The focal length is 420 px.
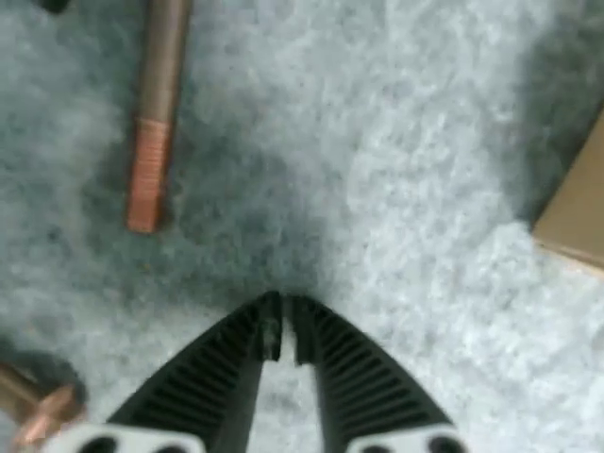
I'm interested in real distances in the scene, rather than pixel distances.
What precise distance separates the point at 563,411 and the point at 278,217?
0.360ft

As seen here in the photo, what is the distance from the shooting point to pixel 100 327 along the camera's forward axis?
13.1 centimetres

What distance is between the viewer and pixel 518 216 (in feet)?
0.417

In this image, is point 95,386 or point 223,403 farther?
point 95,386

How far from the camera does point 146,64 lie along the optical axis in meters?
0.112

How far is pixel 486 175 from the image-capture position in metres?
0.125

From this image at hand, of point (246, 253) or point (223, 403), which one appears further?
point (246, 253)

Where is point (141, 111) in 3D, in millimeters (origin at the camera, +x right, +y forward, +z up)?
(-47, 115, 31)

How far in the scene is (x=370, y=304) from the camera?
0.429 ft

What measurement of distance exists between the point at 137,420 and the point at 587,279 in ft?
0.421

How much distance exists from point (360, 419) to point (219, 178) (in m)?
0.076

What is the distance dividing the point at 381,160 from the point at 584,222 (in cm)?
5.4

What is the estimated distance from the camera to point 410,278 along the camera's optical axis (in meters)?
0.130

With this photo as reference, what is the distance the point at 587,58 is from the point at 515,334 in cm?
8.3

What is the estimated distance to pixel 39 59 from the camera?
11.5 cm

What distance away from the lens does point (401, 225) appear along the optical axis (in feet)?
0.418

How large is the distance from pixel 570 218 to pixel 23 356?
0.165 m

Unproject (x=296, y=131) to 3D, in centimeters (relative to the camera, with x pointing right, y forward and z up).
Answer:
(-0.5, 12.4, 2.8)

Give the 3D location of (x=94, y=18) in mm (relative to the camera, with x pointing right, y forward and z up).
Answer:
(-59, 114, 56)

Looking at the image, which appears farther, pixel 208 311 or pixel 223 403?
pixel 208 311

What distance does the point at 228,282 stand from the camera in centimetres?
12.9
